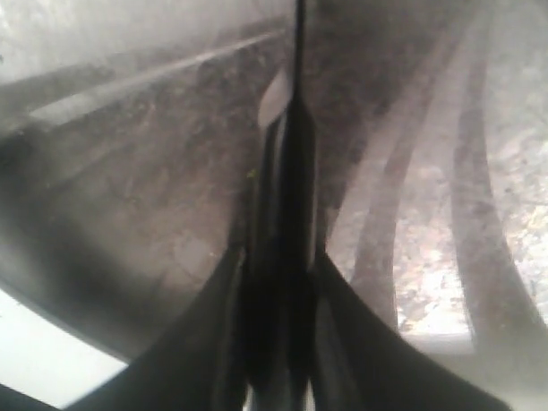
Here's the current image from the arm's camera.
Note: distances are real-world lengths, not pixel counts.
The straight-line distance between the spot at pixel (72, 32) and the spot at pixel (431, 185) is 9.2 cm.
The straight-line distance between the spot at pixel (393, 218) and the spot at pixel (26, 37) is 9.8 cm.
Seen from the camera, the spot at pixel (393, 218) lies at a depth of 11.9 cm.
Of the spot at pixel (26, 37) and the spot at pixel (365, 223), the more distant from the viewpoint is the spot at pixel (365, 223).
Relative to the camera, the spot at pixel (431, 185) sits at a depth of 11.3 cm.
The 3D distance between the spot at pixel (397, 147) and the spot at pixel (365, 223) comes to 2.3 cm.
